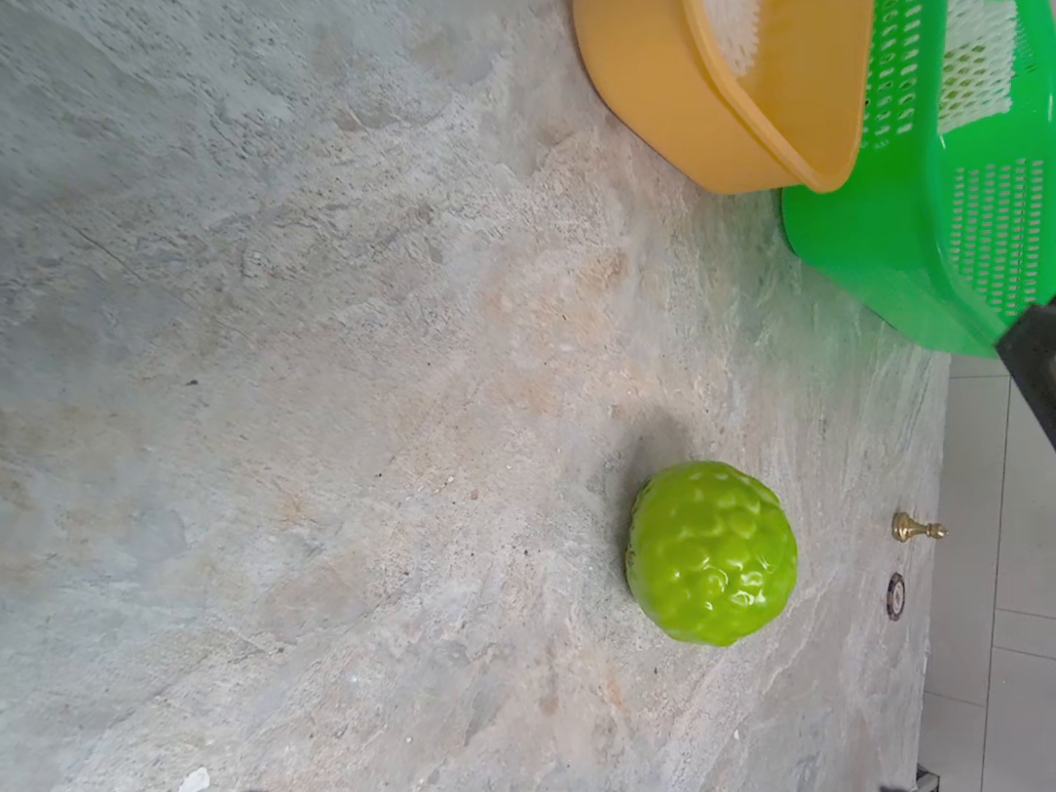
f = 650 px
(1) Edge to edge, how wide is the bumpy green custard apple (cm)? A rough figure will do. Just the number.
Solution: 7
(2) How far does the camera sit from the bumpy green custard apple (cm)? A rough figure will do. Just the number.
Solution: 26
